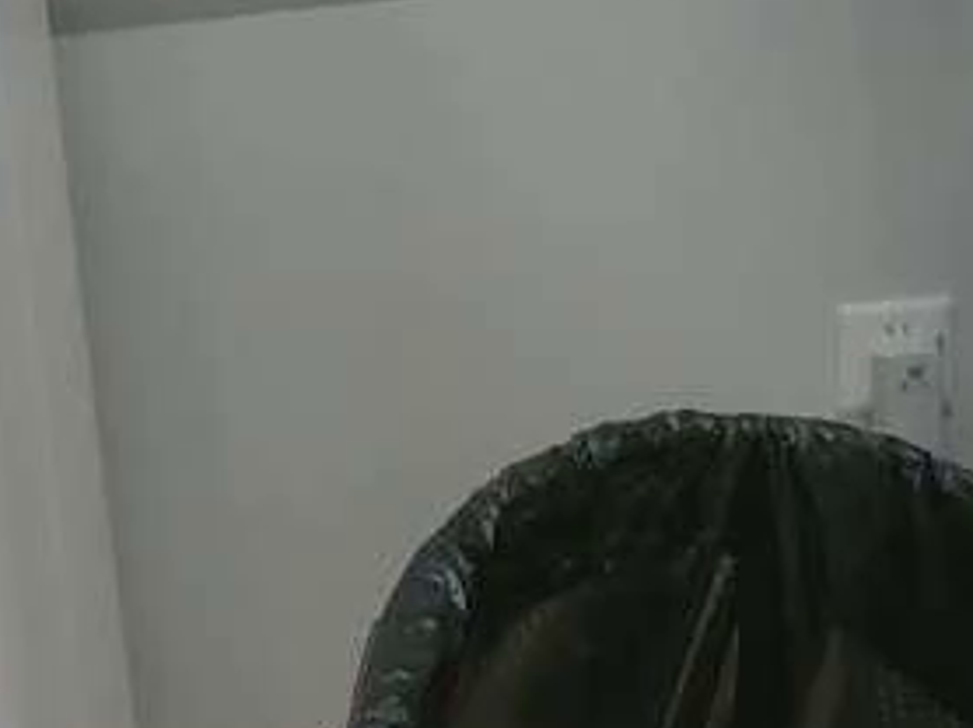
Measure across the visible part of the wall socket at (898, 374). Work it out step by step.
Actual size ≈ 7.9 cm
Edge pixels: (838, 374), (950, 374)
Size in pixels = 950 - 838 = 112 px
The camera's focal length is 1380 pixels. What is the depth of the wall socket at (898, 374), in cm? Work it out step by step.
Distance = focal length * actual size / size in pixels = 1380 * 7.9 / 112 = 97.3 cm
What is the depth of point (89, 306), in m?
1.071
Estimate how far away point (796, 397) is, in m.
1.019
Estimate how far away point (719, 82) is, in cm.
101.6
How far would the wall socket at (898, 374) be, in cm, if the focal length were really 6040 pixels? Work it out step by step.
Distance = focal length * actual size / size in pixels = 6040 * 7.9 / 112 = 426.0 cm
